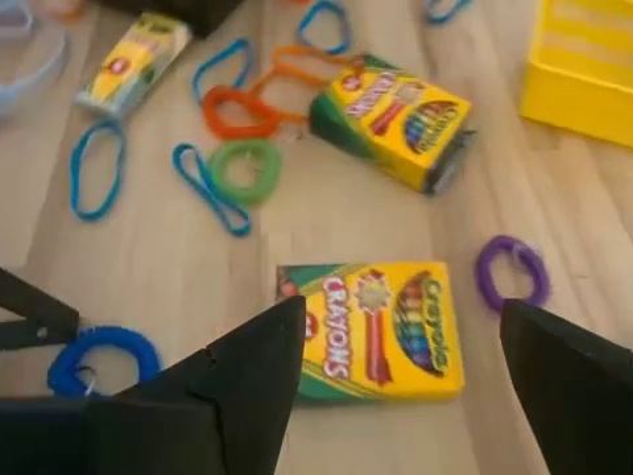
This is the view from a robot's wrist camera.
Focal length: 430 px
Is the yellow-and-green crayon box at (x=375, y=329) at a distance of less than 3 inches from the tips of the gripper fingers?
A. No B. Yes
A
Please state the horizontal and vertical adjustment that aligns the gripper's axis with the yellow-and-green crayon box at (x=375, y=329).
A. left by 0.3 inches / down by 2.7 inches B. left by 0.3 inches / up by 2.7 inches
A
